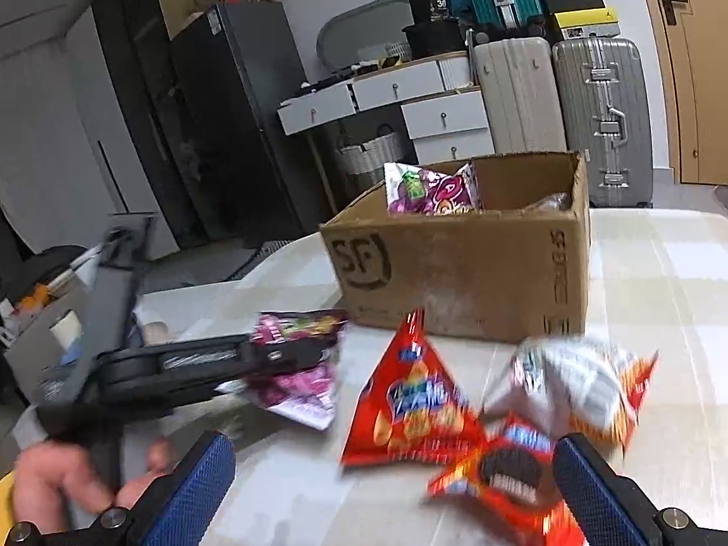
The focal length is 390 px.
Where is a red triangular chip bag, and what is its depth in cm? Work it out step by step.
Location: (414, 403)
Edges: (349, 430), (451, 377)
Apparent size = √((451 − 349)² + (430 − 377)²) = 115 px
True size ≈ 7.1 cm
Distance from the camera = focal length × true size ÷ apparent size = 390 × 7.1 ÷ 115 = 24.1 cm
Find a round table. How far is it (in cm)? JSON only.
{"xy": [724, 333], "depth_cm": 23.7}
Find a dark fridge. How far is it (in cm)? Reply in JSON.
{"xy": [231, 124], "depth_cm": 190.9}
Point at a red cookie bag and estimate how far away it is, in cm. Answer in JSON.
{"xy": [515, 485], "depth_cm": 17.6}
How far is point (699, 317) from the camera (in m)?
0.260
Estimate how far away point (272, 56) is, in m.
1.794
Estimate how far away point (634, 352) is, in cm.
25.7
